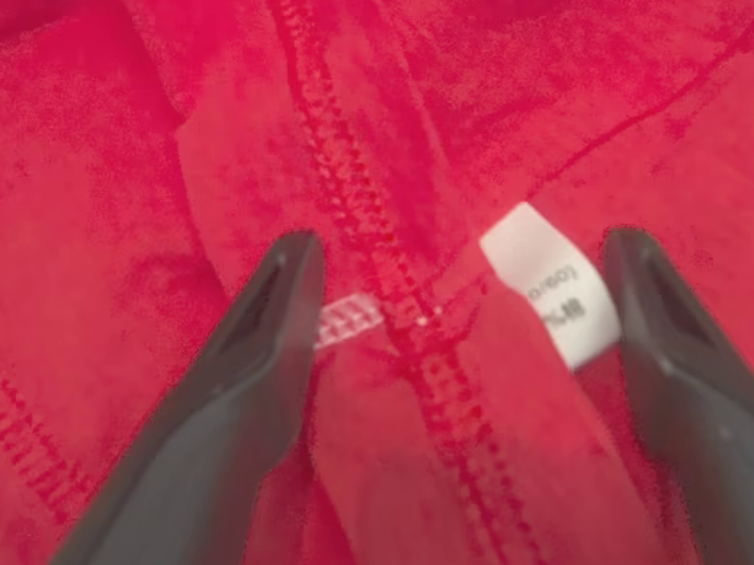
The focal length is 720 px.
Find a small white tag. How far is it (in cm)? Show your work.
Position in the image: (542, 266)
Endpoints: (504, 216), (605, 347)
Size in the image = √((605 − 504)² + (347 − 216)²) = 165 px
Real size ≈ 2.6 cm
Depth = focal length × real size ÷ size in the image = 720 × 2.6 ÷ 165 = 11.3 cm
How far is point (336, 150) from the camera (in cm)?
11.2
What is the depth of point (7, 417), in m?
0.100
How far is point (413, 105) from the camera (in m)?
0.116
